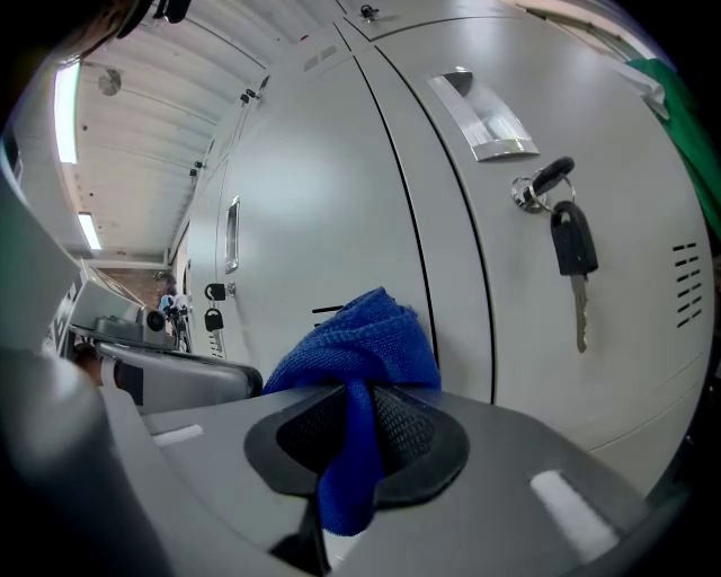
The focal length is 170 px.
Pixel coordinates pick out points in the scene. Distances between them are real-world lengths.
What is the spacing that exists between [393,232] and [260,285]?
13.8 centimetres

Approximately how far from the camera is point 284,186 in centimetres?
14.3

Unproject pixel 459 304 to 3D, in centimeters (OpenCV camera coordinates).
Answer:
(5.0, 0.7, 8.0)

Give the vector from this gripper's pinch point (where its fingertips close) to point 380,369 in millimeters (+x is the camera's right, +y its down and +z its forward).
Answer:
(18, -8, -13)

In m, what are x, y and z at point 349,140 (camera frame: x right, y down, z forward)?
(-0.009, -0.121, 0.110)

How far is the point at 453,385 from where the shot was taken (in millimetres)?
80

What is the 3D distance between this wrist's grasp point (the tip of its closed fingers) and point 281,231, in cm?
13.1

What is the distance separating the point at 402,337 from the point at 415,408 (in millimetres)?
40

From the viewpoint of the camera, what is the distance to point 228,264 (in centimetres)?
19.7

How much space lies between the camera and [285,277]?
0.455ft

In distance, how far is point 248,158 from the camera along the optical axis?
0.190 metres

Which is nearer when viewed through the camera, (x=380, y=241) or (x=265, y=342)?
(x=380, y=241)

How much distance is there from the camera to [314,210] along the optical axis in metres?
0.124

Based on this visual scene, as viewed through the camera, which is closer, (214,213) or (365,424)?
(365,424)

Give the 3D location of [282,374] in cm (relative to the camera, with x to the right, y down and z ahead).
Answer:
(-4.9, 5.2, 9.5)

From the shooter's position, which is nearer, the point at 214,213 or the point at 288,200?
the point at 288,200

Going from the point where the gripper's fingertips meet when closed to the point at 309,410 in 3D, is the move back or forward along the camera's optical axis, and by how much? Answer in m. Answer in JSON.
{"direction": "back", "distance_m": 0.045}

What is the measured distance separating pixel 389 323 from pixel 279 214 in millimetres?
139

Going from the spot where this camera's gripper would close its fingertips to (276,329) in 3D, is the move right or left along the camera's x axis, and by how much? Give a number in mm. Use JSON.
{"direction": "left", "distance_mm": 71}

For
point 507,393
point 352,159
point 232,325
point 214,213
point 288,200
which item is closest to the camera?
point 507,393

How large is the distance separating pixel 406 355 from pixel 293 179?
174 millimetres

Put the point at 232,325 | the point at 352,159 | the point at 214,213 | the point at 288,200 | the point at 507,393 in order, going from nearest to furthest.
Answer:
the point at 507,393, the point at 352,159, the point at 288,200, the point at 232,325, the point at 214,213

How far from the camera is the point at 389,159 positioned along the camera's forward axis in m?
0.096

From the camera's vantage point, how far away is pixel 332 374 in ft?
0.307

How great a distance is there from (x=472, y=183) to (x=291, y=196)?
14.3 cm

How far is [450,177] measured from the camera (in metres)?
0.080

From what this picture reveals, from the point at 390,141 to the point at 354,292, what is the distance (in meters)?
0.109
